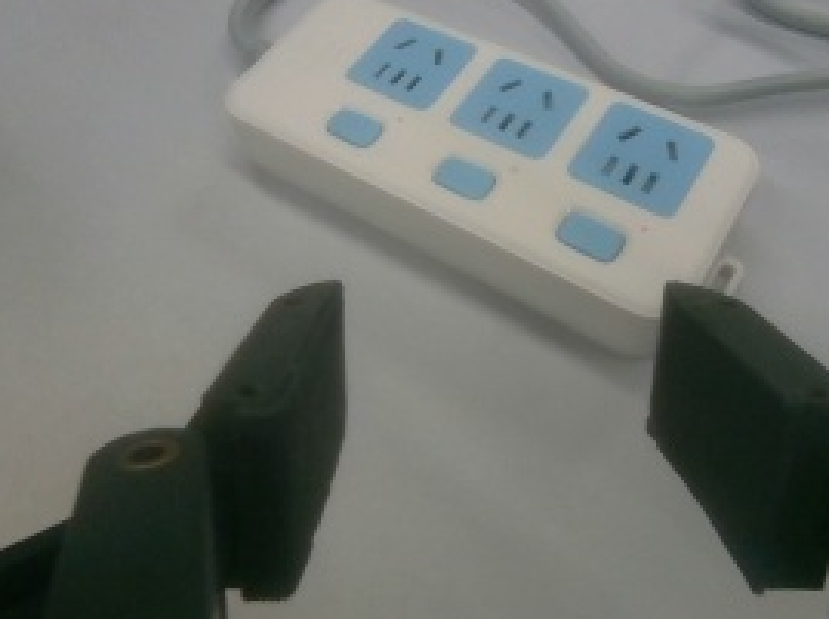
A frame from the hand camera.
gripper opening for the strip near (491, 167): 0.074m.
